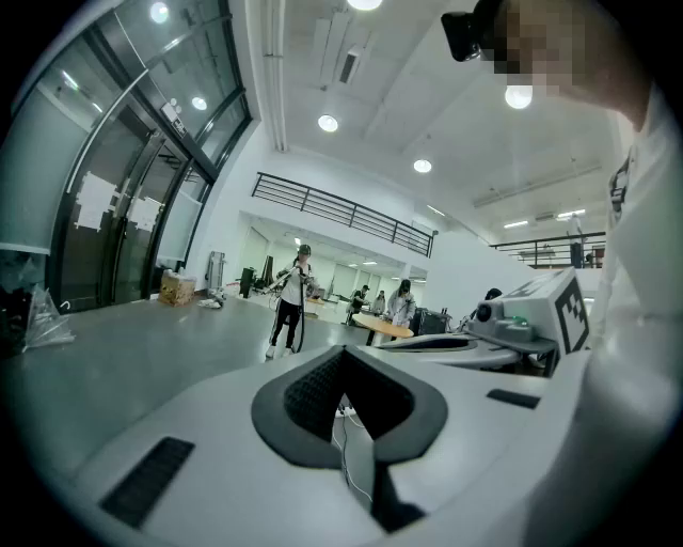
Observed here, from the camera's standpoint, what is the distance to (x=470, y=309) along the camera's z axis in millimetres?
3651

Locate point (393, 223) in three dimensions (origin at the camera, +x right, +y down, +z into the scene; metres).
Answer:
(1.750, -1.578, 5.412)

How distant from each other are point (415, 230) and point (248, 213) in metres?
5.615

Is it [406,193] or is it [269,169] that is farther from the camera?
[406,193]

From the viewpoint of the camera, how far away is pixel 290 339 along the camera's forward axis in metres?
2.313

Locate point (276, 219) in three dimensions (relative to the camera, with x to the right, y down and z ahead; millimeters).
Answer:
(-1914, -1420, 4352)

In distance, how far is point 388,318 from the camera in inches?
113.01

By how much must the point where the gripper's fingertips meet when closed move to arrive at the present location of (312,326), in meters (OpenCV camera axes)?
(-0.795, 1.405, 3.787)

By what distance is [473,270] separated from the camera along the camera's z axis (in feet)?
12.777

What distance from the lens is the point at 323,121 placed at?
11.164ft

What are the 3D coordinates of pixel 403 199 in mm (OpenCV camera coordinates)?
(2292, -2634, 5622)

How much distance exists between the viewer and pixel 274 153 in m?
4.478

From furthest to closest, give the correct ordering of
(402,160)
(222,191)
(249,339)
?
(402,160)
(222,191)
(249,339)

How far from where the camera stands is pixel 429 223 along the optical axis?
645.4 centimetres

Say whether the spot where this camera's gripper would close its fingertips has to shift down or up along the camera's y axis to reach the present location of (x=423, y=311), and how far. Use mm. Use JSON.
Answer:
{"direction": "down", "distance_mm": 1206}

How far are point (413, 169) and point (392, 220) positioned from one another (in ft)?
7.009

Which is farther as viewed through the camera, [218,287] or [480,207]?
[480,207]

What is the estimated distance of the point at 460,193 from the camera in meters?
5.541

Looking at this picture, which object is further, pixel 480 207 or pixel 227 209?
pixel 480 207

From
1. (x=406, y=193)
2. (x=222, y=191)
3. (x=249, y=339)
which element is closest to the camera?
(x=249, y=339)

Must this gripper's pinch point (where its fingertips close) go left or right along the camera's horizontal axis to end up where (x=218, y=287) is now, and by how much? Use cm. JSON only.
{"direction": "left", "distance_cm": 332.8}

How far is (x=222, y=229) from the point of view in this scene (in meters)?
3.426

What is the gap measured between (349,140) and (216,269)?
5.480 m

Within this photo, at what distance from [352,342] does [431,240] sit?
4808mm

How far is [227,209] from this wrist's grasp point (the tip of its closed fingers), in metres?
4.629

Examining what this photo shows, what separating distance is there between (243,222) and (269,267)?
9.662 ft

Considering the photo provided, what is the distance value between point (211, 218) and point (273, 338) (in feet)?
9.496
